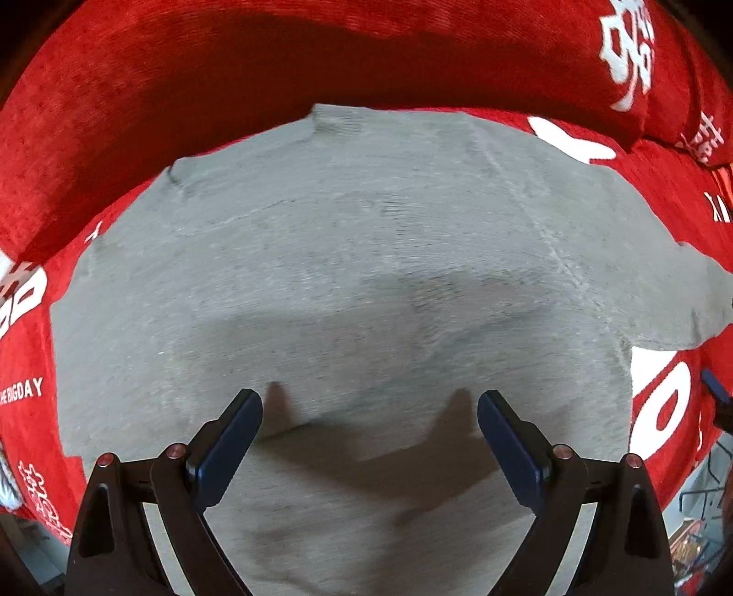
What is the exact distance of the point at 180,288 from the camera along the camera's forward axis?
0.470ft

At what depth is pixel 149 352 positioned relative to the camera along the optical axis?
0.447 ft

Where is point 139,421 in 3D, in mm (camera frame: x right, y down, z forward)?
(-147, 73, 126)

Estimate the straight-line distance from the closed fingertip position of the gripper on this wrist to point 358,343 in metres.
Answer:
0.02

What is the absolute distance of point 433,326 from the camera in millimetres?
131

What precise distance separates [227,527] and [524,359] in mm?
188

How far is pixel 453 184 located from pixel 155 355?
205mm

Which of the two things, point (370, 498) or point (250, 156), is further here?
point (250, 156)

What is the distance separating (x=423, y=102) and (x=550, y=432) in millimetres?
242

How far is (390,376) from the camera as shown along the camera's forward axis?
128mm

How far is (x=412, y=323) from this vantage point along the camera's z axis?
0.13 metres

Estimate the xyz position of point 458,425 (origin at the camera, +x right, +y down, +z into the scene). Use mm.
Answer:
(44, 56, 121)

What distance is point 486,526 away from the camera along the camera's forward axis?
10.6 centimetres

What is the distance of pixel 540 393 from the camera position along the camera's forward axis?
0.396ft

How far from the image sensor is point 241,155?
165 millimetres

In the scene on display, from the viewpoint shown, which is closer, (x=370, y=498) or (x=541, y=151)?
(x=370, y=498)

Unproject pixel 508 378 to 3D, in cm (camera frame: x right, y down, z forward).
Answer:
(7.0, 3.5, 12.3)

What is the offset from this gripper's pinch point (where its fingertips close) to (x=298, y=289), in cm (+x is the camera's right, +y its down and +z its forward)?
(-3.4, -4.4, 0.8)

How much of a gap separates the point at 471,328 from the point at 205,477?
0.411 ft

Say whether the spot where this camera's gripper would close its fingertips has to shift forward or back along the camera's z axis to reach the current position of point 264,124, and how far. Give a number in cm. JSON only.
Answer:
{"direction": "forward", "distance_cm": 4.3}

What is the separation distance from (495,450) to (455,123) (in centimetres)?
19.3

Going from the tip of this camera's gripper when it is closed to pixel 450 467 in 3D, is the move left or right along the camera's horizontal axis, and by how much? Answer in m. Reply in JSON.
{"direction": "right", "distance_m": 0.040}

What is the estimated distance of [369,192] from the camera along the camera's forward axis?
147 mm

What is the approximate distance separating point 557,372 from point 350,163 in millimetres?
166
